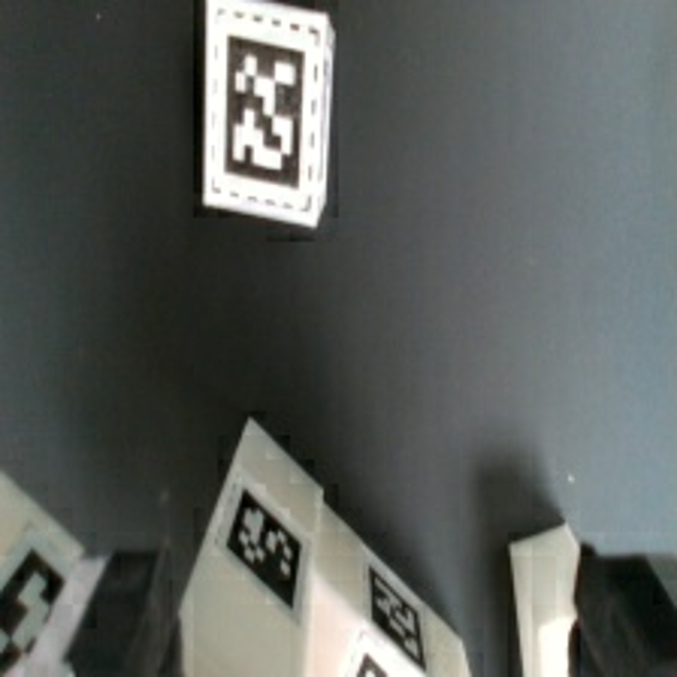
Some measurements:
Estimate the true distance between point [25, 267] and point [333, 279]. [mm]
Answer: approx 105 millimetres
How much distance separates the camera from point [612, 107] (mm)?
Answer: Somewhere near 149 millimetres.
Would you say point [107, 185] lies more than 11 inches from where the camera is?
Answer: No.
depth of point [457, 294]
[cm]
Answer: Looks like 15.9 centimetres.
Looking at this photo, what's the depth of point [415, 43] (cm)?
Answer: It's 14.9 centimetres away.
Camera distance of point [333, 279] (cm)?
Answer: 16.0 centimetres, roughly.
